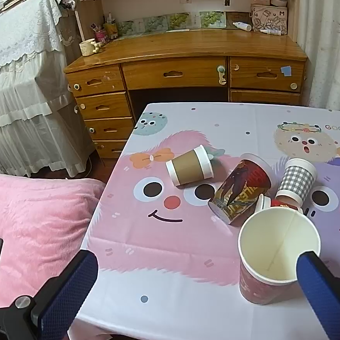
Comparing how far the grey checked cup near column 297, row 179 and the small table near column 165, row 306 are from the camera, the farther is the grey checked cup.
The brown cup near column 190, row 167 is roughly 9.6 cm across.
